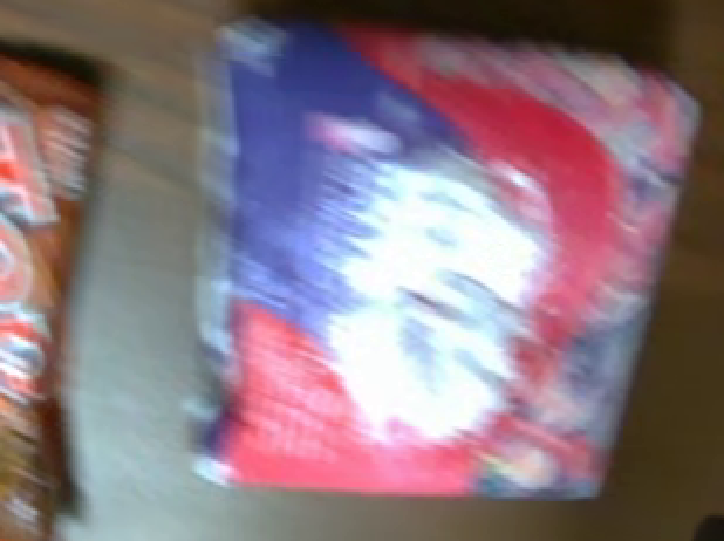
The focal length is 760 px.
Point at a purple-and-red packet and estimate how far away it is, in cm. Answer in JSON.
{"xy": [439, 254], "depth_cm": 19.8}
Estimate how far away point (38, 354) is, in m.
0.24
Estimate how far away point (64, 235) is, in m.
0.24
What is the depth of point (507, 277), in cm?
20.0
